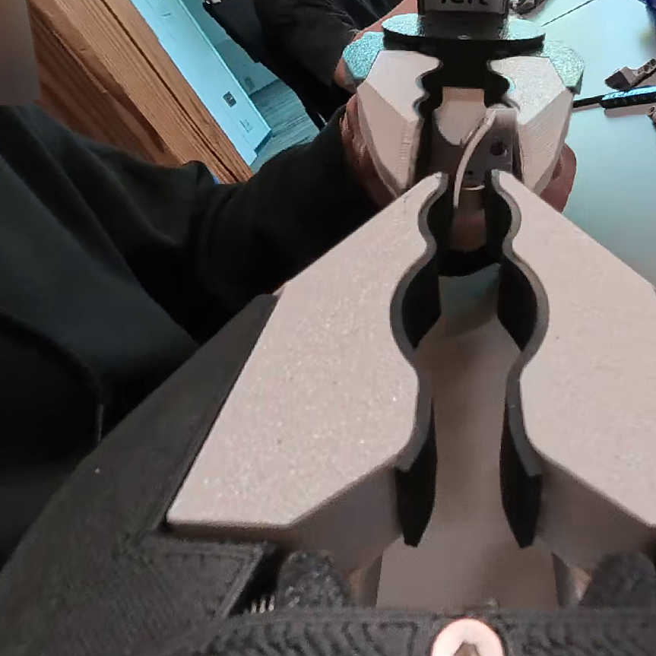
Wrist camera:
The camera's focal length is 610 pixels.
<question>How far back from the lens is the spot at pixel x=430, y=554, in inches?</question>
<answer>~8.2 inches</answer>
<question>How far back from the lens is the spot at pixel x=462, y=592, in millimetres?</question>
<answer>~192 millimetres</answer>
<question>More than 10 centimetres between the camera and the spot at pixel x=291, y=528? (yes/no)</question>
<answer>no</answer>
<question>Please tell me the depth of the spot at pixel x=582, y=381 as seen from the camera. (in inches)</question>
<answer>~3.0 inches</answer>
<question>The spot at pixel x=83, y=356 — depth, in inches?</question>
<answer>~11.8 inches</answer>
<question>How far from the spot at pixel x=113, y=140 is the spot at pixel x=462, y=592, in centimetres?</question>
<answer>~77.5 centimetres</answer>
